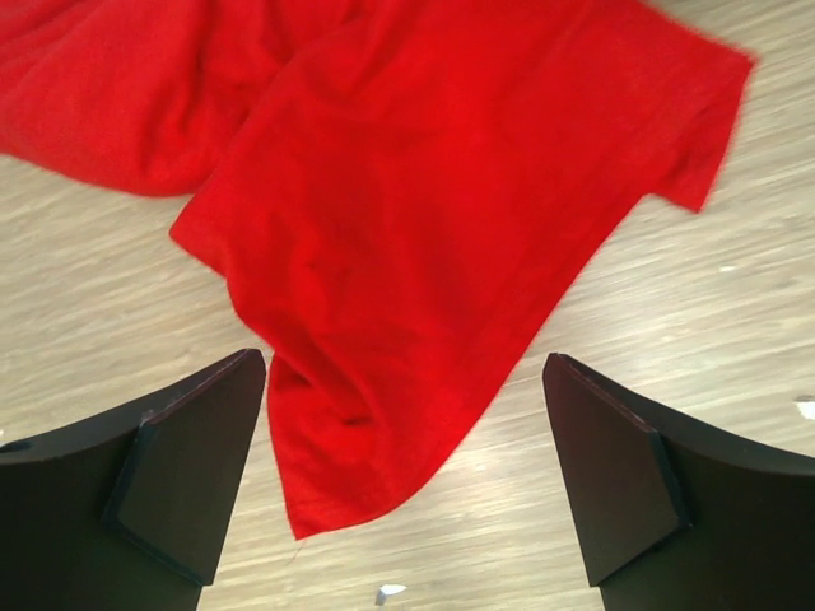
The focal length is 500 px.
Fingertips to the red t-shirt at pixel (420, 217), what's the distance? approximately 17.4 cm
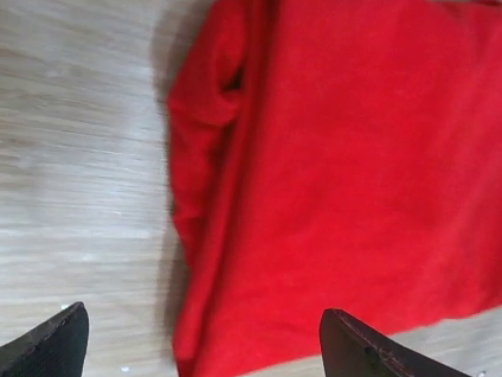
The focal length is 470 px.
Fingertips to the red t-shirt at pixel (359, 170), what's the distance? approximately 10.8 cm
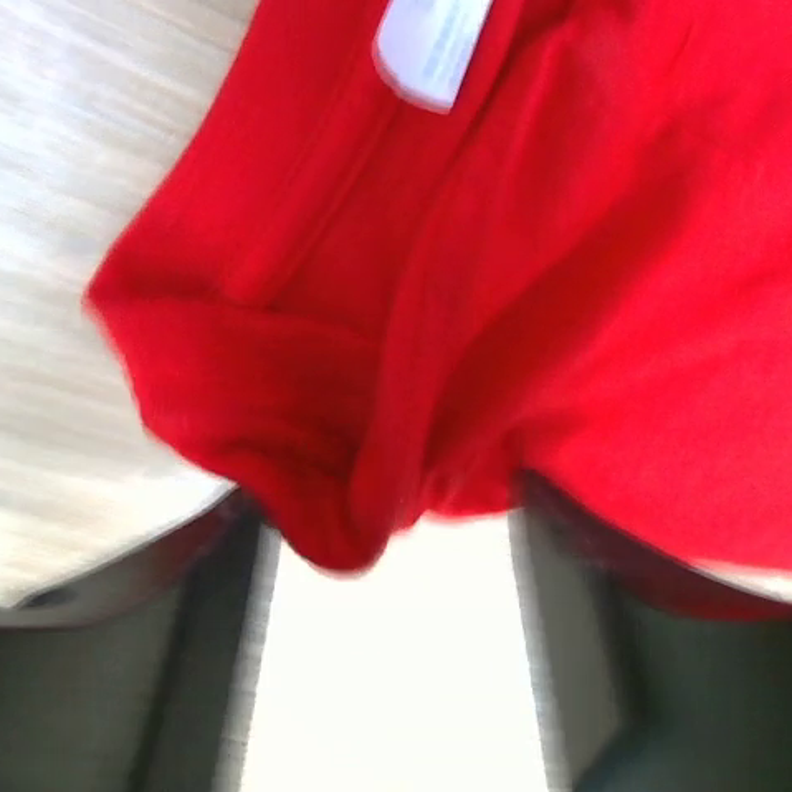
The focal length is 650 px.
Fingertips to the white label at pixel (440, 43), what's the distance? approximately 8.9 cm
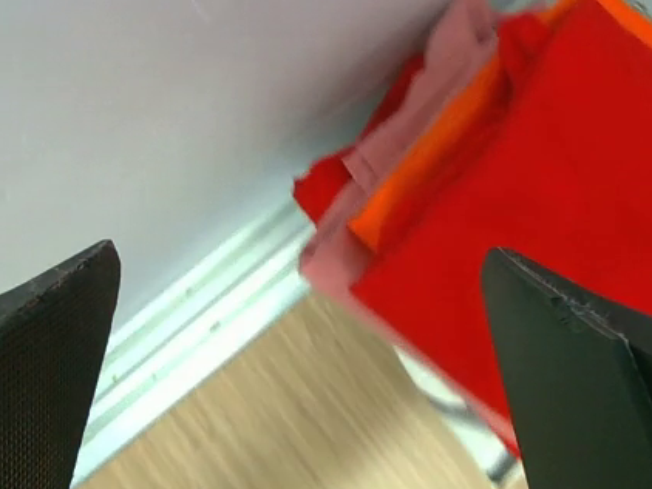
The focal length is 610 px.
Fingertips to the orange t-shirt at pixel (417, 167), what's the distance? approximately 17.2 cm
